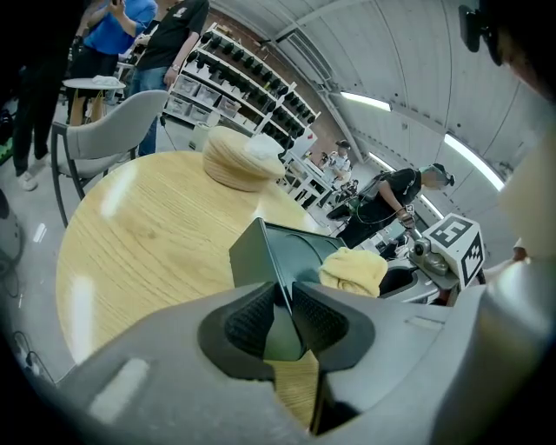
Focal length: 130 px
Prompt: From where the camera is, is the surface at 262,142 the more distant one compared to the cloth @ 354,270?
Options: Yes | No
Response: Yes

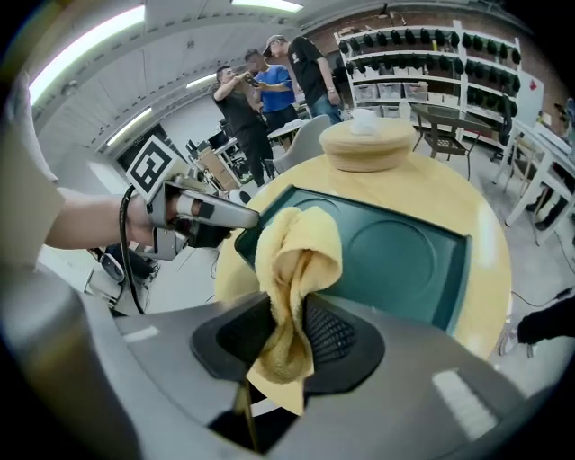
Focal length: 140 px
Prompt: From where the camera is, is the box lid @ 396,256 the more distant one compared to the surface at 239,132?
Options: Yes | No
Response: No

